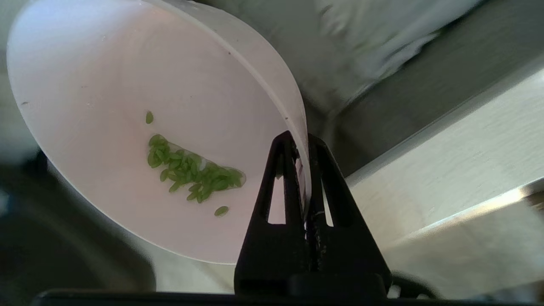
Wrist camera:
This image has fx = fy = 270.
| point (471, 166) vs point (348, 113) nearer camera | point (471, 166) |
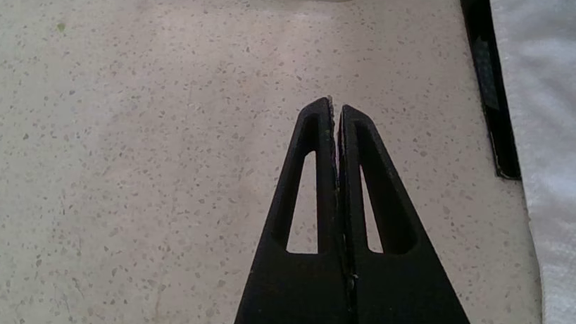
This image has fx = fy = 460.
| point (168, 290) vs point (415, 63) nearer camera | point (168, 290) |
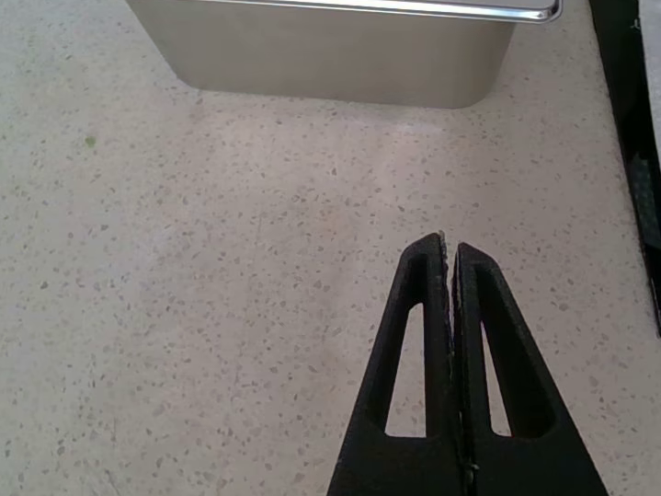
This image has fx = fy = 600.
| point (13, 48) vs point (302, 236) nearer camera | point (302, 236) |
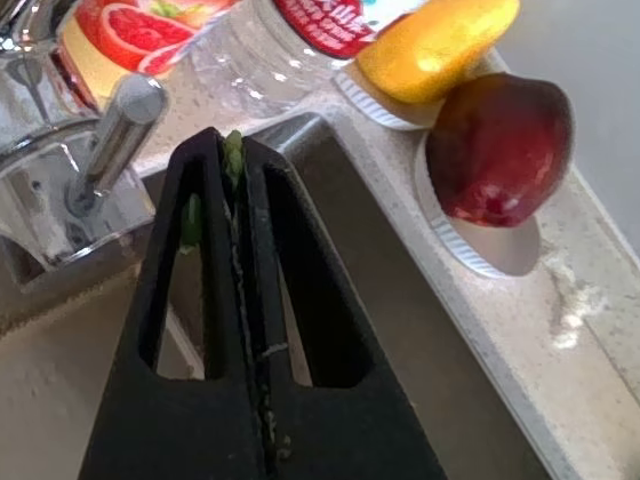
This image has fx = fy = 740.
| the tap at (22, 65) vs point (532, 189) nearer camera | the tap at (22, 65) |
